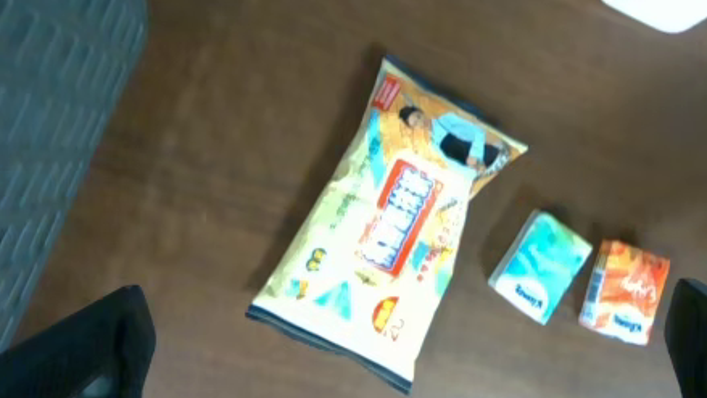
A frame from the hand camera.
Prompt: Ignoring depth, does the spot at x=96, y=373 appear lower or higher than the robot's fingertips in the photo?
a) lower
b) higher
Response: a)

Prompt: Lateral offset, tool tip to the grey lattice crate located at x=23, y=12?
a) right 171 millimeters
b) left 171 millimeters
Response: b)

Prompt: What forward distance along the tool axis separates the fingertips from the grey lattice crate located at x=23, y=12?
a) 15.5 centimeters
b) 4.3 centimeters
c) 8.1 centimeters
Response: a)

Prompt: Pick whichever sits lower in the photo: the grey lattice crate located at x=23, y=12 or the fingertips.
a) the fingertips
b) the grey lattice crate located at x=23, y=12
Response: a)

